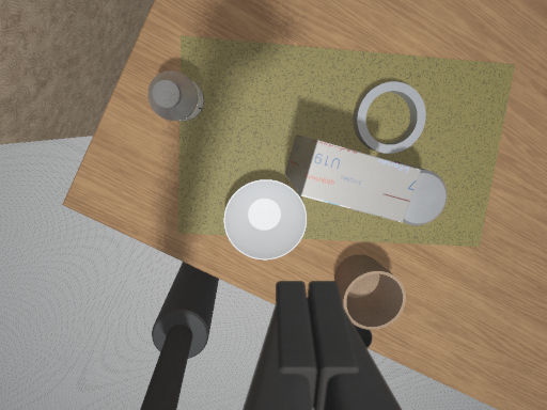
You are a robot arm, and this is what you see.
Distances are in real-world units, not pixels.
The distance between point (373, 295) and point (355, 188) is 0.282 m.
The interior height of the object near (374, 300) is 0.081 m.
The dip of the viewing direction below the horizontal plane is 77°.
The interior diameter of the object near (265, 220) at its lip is 0.117 m.
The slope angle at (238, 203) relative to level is 48°.
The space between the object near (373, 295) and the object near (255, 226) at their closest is 0.087 m.
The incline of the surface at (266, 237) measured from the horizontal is 45°.
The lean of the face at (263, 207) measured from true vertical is 90°.
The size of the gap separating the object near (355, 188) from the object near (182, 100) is 0.140 m.
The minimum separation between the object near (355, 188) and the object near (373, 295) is 0.097 m.
